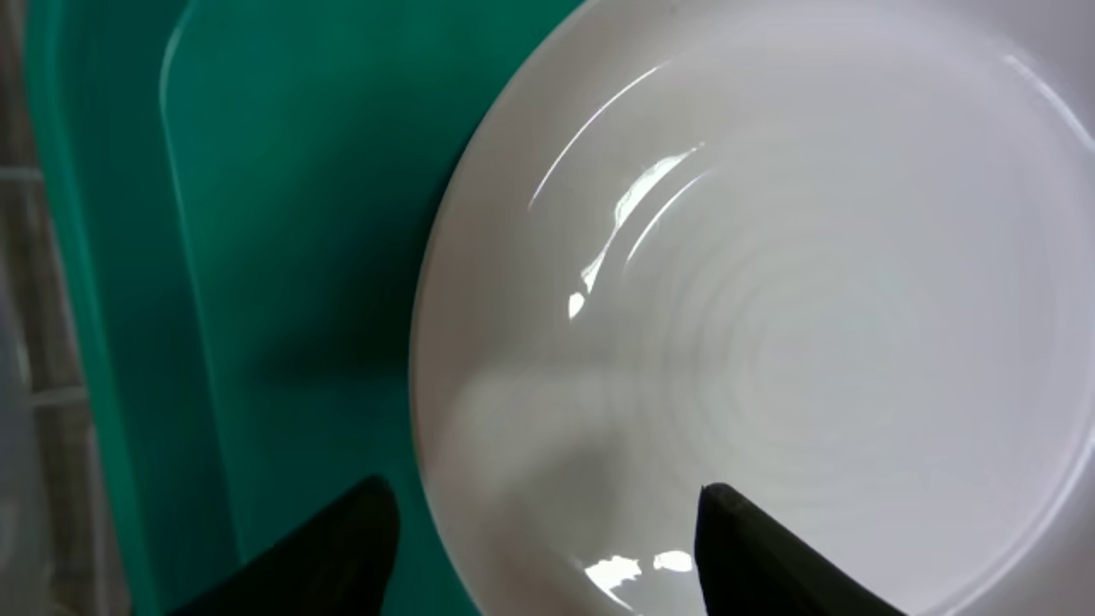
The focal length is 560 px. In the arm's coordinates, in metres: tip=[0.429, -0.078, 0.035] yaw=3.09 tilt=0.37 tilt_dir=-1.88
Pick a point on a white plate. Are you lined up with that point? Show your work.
White plate: at (758, 291)
Spot straight below the gripper: (530, 445)
Offset right in the image ≈ 0.053 m
Offset up in the image ≈ 0.035 m
Image right, in the arm's axes = (cos(yaw), sin(yaw)) = (cos(3.09), sin(3.09)) = (-0.999, 0.052)
Image up, in the arm's axes = (-sin(yaw), cos(yaw)) = (-0.052, -0.999)
Move = offset right × image right + offset up × image up = 0.053 × (-0.999, 0.052) + 0.035 × (-0.052, -0.999) = (-0.055, -0.032) m
Target = tip + move = (0.429, -0.078) + (-0.055, -0.032) = (0.374, -0.110) m
Length of the move = √((-0.055)² + (-0.032)²) = 0.064 m
Lined up (within 0.02 m)? 0.064 ≥ 0.02, so no
